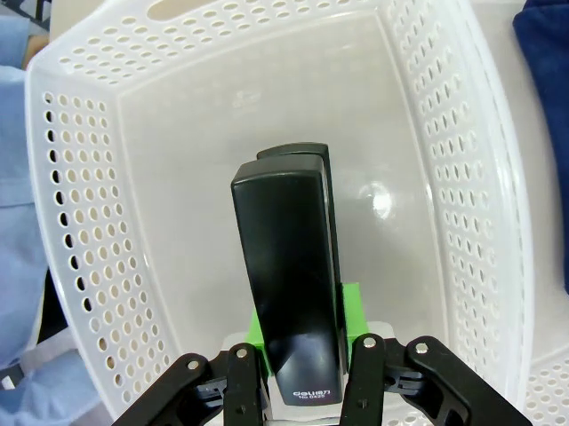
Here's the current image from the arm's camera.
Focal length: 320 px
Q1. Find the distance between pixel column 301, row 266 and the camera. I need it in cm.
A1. About 10.2 cm.

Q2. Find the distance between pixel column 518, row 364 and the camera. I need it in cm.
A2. About 10.4 cm.

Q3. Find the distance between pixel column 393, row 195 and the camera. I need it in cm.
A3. About 17.4 cm.

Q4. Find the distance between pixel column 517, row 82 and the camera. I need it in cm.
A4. About 15.2 cm.

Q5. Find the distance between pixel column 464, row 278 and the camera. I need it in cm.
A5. About 15.2 cm.

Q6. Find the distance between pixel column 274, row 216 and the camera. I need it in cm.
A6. About 9.8 cm.

